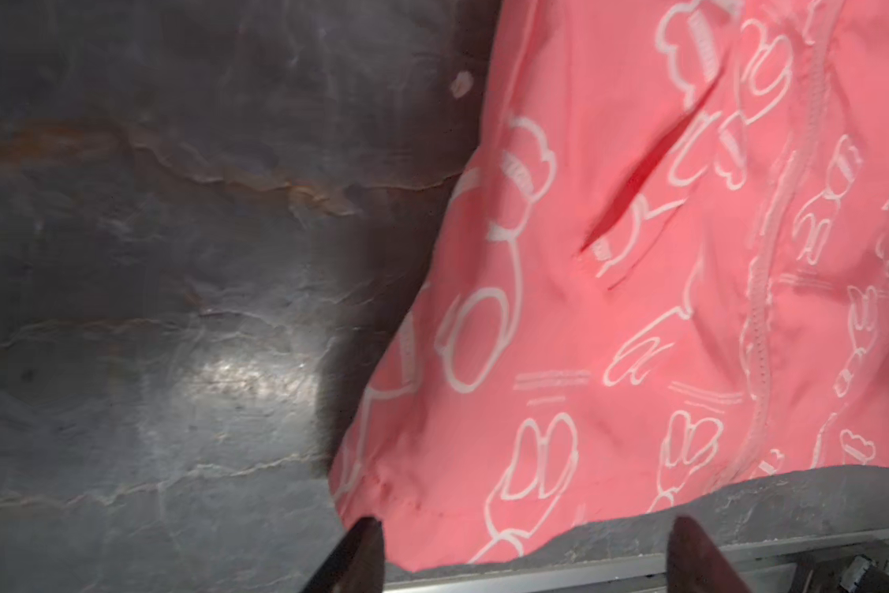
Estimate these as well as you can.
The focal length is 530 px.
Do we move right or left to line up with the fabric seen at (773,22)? right
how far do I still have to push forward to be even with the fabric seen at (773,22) 17.7 centimetres
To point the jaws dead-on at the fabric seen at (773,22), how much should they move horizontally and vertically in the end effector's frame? right 10.8 centimetres, then up 6.7 centimetres
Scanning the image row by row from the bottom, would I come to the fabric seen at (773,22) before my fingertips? no
